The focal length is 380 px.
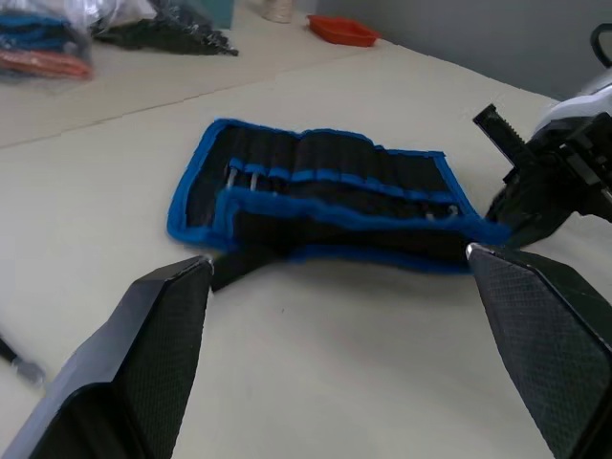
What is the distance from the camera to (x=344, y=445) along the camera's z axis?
5.21 inches

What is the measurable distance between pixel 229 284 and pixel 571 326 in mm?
137

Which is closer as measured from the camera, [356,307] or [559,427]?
[559,427]

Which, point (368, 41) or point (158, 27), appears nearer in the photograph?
point (158, 27)

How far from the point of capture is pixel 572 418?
0.062 metres

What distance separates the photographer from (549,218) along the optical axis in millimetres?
205

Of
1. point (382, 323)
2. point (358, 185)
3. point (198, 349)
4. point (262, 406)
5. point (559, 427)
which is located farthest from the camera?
point (358, 185)

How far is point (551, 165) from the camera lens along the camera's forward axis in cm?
20.5

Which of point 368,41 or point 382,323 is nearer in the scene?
point 382,323

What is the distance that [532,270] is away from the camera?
7.3 cm

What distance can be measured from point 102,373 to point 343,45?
65.4 cm

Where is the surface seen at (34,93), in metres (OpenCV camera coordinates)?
(-0.196, -0.098, 0.269)

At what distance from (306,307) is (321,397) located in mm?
42

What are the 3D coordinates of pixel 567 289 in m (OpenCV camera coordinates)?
(0.047, 0.011, 0.067)

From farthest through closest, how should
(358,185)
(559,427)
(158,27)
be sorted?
1. (158,27)
2. (358,185)
3. (559,427)

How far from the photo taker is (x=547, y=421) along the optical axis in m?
0.068

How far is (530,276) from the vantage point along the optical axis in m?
0.073

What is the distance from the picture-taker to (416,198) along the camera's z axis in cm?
24.7

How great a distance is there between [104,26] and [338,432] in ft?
1.270

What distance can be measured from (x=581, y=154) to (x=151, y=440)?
0.745ft

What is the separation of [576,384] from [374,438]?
9.3cm

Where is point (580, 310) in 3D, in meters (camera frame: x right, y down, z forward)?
(0.046, 0.014, 0.062)

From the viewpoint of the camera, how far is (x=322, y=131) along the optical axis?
11.39 inches
